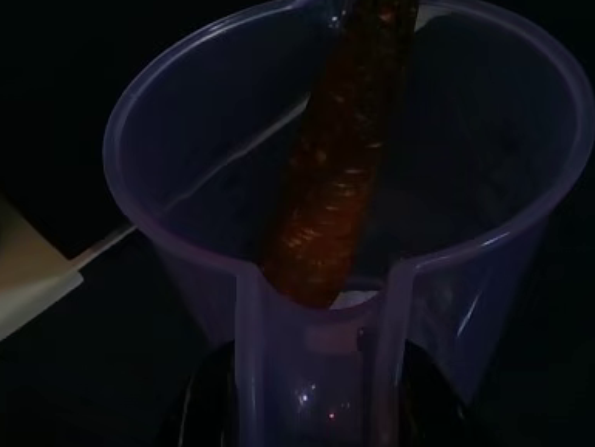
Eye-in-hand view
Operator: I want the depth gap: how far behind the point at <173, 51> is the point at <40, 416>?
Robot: roughly 0.425 meters
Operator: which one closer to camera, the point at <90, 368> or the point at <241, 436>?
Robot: the point at <241, 436>
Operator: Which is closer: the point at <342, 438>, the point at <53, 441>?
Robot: the point at <342, 438>
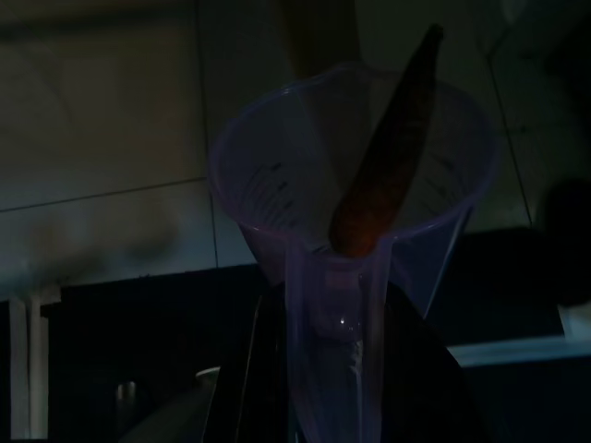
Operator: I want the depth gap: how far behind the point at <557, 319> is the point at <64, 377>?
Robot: roughly 0.085 meters
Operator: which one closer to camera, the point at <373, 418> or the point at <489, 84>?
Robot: the point at <373, 418>
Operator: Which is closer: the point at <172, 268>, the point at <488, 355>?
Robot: the point at <488, 355>
